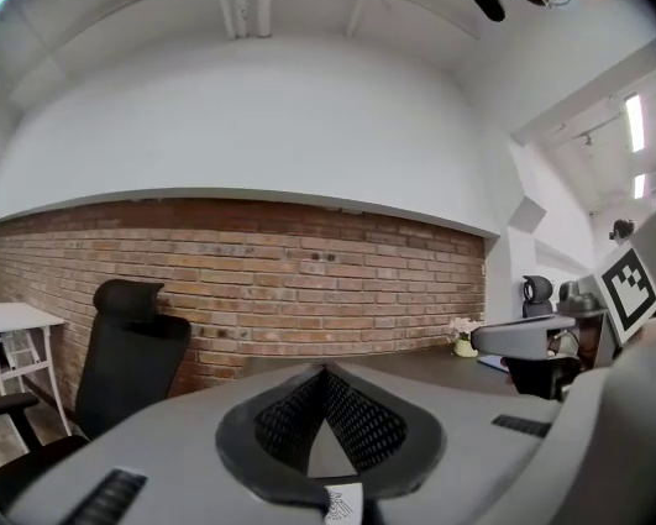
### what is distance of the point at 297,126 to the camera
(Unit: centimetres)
74.1 cm

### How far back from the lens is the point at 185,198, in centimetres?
72.6 cm

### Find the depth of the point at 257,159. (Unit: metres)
0.684 m

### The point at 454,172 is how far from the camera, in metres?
0.912 m

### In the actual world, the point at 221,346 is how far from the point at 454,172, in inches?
58.8 in

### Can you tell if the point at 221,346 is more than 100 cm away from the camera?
No

